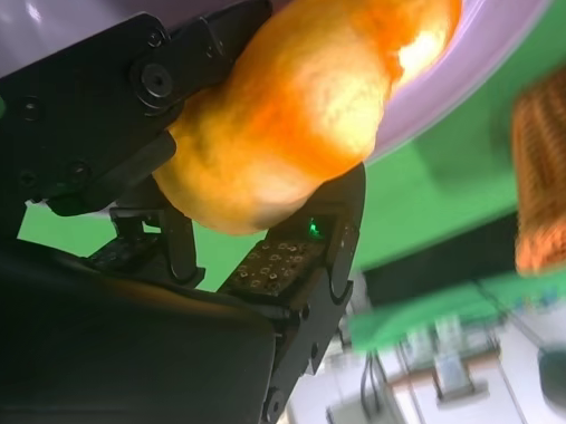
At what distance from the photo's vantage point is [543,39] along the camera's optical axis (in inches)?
7.81

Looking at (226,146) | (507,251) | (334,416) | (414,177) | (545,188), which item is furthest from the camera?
(334,416)

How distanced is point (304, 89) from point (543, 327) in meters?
1.95

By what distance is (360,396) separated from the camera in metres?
1.30

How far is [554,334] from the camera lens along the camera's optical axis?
1674 millimetres

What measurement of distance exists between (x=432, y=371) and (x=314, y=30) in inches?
35.82

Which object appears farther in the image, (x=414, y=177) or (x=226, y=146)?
(x=414, y=177)

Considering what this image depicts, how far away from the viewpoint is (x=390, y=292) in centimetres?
86.6

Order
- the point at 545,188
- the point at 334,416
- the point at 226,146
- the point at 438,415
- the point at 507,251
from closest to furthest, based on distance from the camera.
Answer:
the point at 226,146
the point at 545,188
the point at 507,251
the point at 334,416
the point at 438,415

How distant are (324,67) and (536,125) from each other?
0.17 meters

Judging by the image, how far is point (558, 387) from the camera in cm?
125.7

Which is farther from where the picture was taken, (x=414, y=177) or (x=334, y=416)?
(x=334, y=416)

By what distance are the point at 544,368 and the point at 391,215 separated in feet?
4.14

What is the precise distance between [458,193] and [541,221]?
0.17 m

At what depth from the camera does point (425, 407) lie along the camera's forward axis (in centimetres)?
180.7

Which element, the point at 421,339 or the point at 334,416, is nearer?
the point at 421,339

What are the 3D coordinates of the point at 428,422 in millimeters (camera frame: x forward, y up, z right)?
(1793, -868, 598)

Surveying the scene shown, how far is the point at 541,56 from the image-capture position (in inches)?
8.30

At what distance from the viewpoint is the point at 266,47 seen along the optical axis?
3.95 inches

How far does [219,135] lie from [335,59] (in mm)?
33

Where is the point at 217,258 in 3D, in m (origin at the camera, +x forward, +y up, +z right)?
(0.339, -0.036, -0.051)

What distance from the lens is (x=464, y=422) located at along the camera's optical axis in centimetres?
173.6

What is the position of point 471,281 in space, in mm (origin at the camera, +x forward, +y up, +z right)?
(804, -129, 348)
